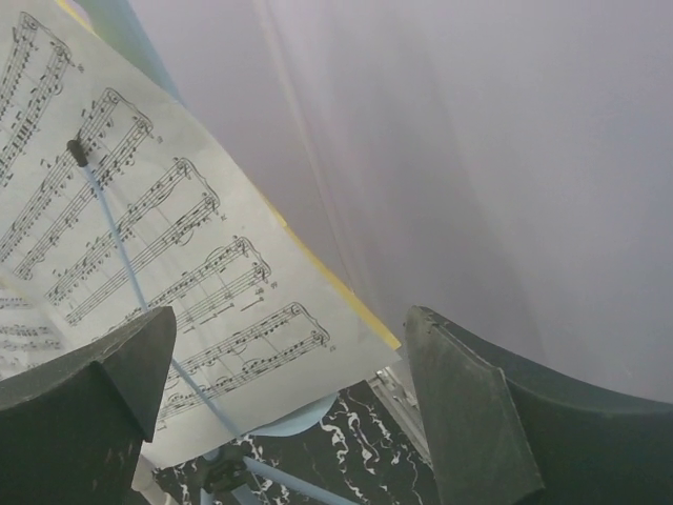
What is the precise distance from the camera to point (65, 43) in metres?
0.172

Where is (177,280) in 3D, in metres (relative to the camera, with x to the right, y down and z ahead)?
(-0.084, 0.015, 0.235)

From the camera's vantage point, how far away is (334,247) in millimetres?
792

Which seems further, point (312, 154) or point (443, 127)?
point (312, 154)

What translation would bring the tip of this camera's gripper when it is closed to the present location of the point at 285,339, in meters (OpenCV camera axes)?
(-0.011, 0.023, 0.081)

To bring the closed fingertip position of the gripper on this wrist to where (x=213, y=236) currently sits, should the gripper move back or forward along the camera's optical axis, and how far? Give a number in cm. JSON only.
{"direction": "forward", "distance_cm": 6.5}

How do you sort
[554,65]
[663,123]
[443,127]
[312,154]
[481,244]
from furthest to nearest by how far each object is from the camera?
[312,154] → [481,244] → [443,127] → [554,65] → [663,123]

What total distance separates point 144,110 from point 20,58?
0.060m

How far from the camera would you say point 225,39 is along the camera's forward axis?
57.2 centimetres

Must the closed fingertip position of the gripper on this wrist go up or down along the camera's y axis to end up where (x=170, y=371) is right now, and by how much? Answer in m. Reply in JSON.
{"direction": "down", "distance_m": 0.052}

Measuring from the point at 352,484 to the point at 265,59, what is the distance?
2.097 feet

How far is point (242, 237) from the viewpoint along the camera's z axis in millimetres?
209

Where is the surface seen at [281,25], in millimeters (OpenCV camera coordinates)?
(-60, -244, 487)

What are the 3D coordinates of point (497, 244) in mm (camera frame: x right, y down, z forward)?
(100, -5, 294)

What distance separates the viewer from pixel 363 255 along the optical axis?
0.625 metres

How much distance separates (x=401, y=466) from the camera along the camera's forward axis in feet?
2.348

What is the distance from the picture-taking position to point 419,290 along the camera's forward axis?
1.557ft

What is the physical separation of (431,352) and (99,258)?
20.3 centimetres

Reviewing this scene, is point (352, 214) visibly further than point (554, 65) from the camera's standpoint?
Yes

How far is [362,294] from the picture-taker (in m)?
0.783

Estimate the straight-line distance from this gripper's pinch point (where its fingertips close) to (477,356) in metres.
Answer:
0.067

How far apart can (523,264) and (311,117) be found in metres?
0.347

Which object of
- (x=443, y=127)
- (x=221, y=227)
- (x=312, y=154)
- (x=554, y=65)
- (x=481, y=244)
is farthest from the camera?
(x=312, y=154)

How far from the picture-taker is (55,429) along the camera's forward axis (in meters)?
0.071

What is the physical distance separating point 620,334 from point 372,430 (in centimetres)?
60.9

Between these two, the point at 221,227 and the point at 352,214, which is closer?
the point at 221,227

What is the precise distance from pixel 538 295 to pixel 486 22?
6.28 inches
